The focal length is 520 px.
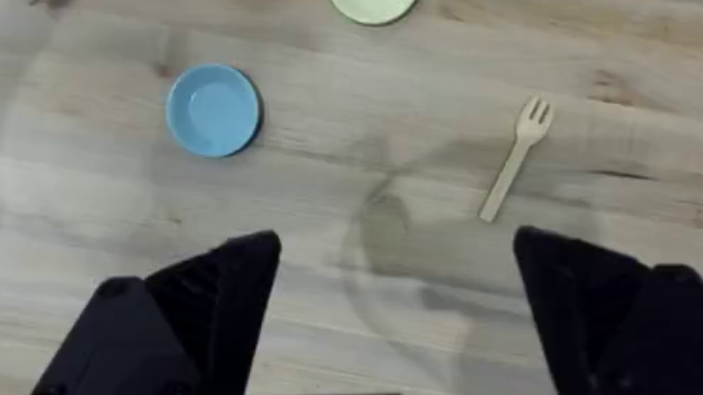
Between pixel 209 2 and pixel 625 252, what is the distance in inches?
16.35

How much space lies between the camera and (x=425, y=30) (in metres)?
0.44

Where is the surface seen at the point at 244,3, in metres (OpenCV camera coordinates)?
(-0.090, -0.165, 0.453)

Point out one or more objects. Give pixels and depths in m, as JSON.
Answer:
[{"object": "fork", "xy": [514, 159], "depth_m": 0.430}]

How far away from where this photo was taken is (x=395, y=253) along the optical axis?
0.45m

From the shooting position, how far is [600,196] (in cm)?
42.8

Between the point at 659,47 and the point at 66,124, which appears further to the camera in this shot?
the point at 66,124

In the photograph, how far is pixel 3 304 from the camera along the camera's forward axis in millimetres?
491

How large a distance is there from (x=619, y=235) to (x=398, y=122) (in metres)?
0.21

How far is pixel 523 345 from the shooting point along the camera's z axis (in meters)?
0.44

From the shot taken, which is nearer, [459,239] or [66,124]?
[459,239]

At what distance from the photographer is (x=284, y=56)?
0.45 m

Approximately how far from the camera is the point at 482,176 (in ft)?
1.44

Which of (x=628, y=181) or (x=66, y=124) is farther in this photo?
(x=66, y=124)

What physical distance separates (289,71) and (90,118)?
0.589 ft

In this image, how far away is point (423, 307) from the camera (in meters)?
0.45

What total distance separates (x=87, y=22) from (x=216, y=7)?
0.372 ft

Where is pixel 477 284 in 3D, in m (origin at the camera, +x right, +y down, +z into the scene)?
(0.110, 0.076, 0.444)
